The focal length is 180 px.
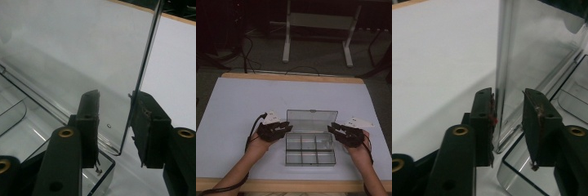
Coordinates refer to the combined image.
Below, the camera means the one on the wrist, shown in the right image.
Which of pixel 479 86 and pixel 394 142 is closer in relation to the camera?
pixel 394 142

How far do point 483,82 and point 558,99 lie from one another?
0.095 meters

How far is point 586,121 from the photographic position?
20.2 cm

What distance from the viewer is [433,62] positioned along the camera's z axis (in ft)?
0.811

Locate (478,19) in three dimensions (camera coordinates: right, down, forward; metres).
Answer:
(-0.024, -0.155, 0.351)

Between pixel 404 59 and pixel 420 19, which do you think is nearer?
pixel 404 59

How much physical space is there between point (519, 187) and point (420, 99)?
139 mm

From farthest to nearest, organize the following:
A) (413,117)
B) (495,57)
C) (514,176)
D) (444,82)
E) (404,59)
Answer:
(495,57) → (404,59) → (444,82) → (413,117) → (514,176)

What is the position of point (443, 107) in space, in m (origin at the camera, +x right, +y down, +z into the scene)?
(-0.051, 0.010, 0.198)

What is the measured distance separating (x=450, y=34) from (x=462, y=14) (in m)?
0.086

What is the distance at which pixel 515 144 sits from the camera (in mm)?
120

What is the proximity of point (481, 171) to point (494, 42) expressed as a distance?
21.5 cm

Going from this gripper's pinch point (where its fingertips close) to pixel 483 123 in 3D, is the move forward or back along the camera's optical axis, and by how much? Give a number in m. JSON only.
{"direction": "back", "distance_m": 0.041}

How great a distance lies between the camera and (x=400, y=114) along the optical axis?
0.185m

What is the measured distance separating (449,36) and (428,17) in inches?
3.09

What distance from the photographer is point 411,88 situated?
8.29 inches

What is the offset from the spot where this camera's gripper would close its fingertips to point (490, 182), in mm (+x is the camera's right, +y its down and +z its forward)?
(-10, 64, 36)

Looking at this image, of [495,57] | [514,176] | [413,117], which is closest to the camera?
[514,176]

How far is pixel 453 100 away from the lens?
0.673 feet

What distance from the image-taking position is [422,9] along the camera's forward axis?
0.355 metres

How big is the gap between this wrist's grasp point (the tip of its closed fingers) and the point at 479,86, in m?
0.118

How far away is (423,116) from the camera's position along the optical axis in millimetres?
187

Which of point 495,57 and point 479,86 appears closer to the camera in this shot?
point 479,86

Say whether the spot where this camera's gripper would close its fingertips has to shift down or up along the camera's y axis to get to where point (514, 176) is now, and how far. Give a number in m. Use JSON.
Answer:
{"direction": "down", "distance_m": 0.045}

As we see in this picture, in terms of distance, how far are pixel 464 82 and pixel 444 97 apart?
0.115ft

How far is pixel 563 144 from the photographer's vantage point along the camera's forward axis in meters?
0.063

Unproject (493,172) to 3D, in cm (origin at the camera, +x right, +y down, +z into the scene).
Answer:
(0.3, 6.5, 15.6)
